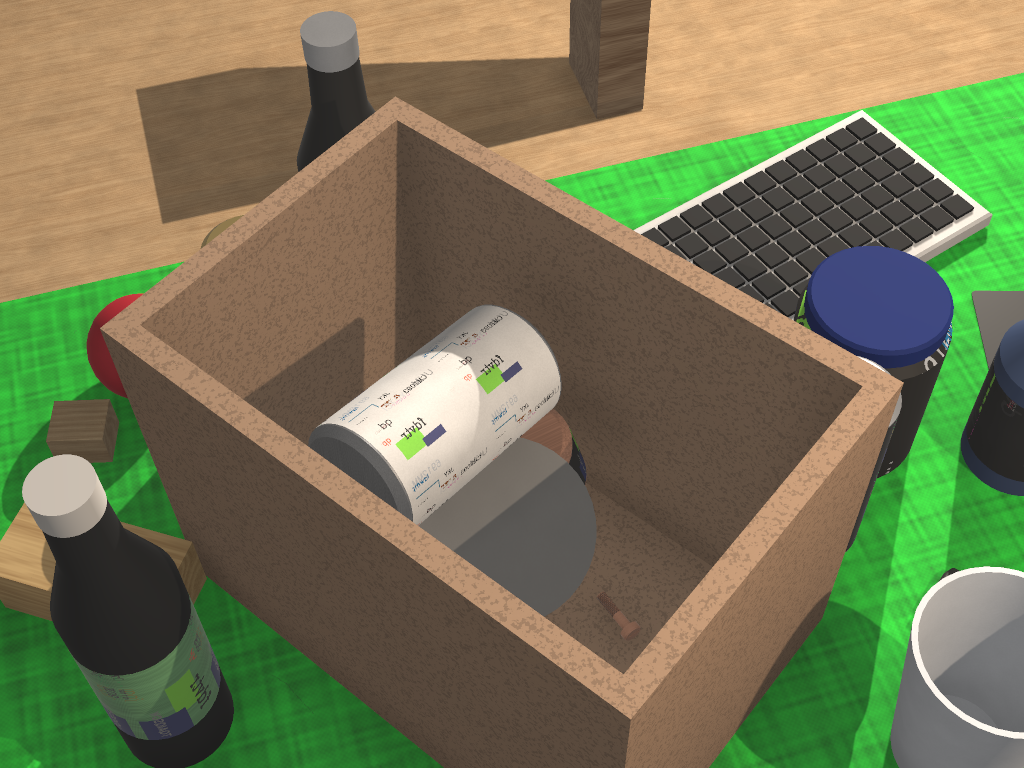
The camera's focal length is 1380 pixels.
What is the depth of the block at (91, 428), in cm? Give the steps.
True size ≈ 3.9 cm
Opposite edges: (50, 422), (116, 433)
Size in the image = √((116 - 50)² + (433 - 422)²) = 67 px
Distance from the camera = focal length × true size / size in the image = 1380 × 3.9 / 67 = 80.3 cm
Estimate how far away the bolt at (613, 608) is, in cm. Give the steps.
True size ≈ 3.2 cm
Opposite edges: (601, 592), (634, 636)
Size in the image = √((634 - 601)² + (636 - 592)²) = 55 px
Distance from the camera = focal length × true size / size in the image = 1380 × 3.2 / 55 = 80.3 cm
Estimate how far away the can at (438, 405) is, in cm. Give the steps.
True size ≈ 6.4 cm
Opposite edges: (401, 363), (488, 463)
Size in the image = √((488 - 401)² + (463 - 363)²) = 133 px
Distance from the camera = focal length × true size / size in the image = 1380 × 6.4 / 133 = 66.4 cm
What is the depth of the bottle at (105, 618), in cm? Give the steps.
True size ≈ 5.8 cm
Opposite edges: (63, 640), (182, 581)
Size in the image = √((182 - 63)² + (640 - 581)²) = 133 px
Distance from the camera = focal length × true size / size in the image = 1380 × 5.8 / 133 = 60.2 cm
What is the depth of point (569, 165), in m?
2.280
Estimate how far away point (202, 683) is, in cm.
68.8
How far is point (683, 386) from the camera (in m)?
0.693
